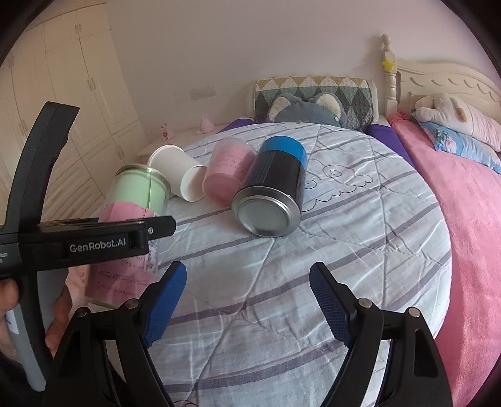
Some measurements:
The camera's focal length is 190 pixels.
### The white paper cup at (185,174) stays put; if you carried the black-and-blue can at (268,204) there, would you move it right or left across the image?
Left.

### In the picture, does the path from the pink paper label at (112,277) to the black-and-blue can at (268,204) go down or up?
Up.

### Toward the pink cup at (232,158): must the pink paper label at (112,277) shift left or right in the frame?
Right.

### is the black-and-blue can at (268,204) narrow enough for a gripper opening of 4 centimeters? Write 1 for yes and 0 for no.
0

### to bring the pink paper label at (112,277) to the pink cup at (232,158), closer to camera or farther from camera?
Farther.

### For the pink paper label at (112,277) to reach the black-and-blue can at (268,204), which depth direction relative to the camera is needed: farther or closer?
Farther.

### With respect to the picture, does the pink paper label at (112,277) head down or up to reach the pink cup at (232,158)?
Up.

